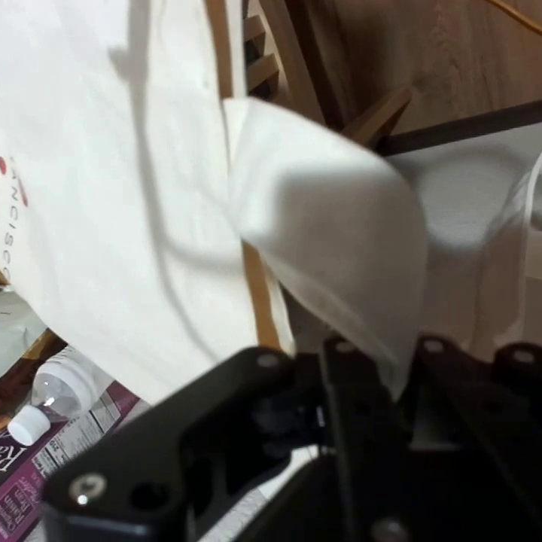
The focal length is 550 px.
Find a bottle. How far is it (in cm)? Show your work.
Position in the image: (72, 381)
Endpoints: (33, 385), (75, 417)
Span in the image = √((75 - 33)² + (417 - 385)²) = 53 px
Actual span ≈ 5.2 cm
Distance = focal length · actual span / span in the image = 550 · 5.2 / 53 = 54.0 cm
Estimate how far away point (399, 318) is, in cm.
12.9
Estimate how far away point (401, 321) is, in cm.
12.9
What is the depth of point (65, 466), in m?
0.090
